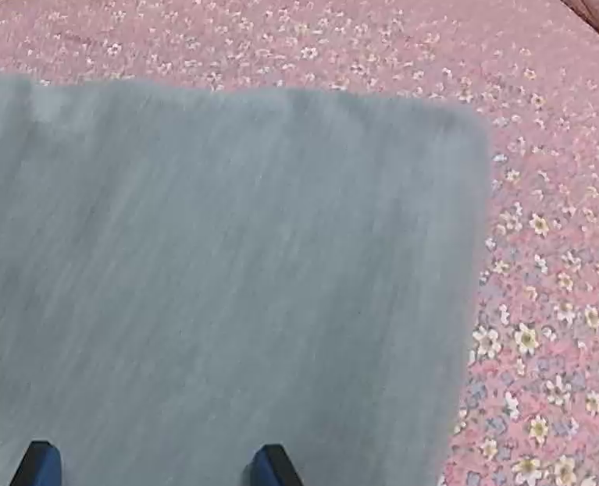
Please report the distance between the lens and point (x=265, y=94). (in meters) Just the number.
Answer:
0.178
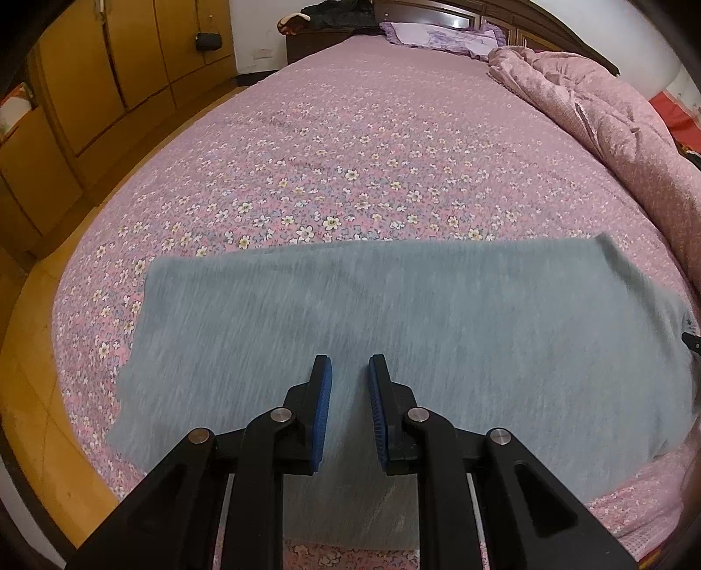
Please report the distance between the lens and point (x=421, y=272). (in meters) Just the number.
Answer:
0.147
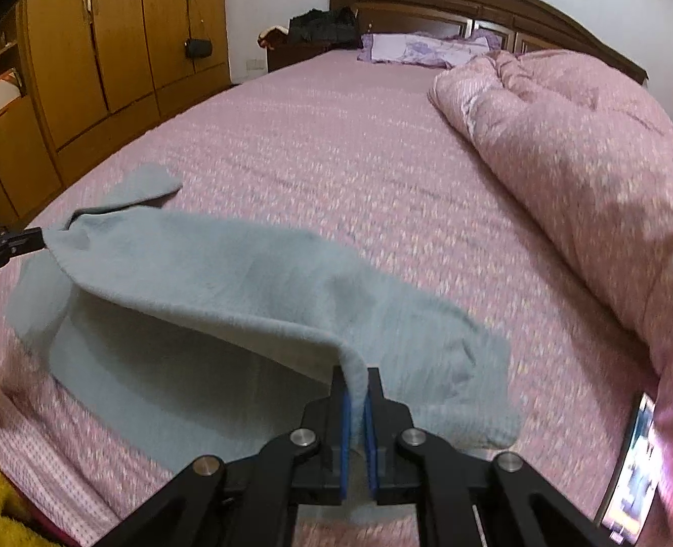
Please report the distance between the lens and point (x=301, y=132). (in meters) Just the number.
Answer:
0.527
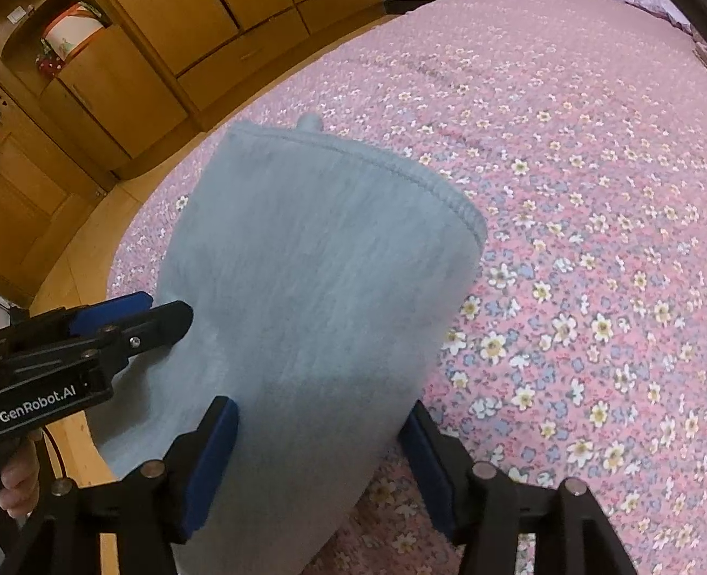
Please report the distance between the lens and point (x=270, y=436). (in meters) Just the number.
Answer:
0.098
